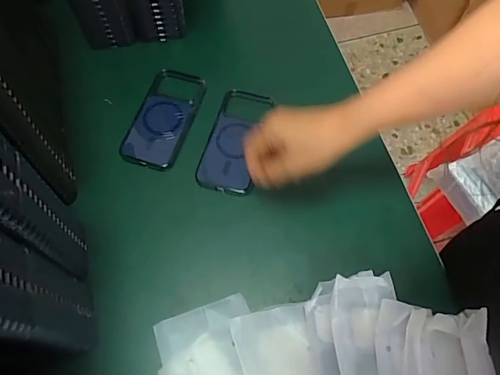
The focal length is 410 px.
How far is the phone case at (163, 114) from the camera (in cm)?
56.5
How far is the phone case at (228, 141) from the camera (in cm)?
55.3
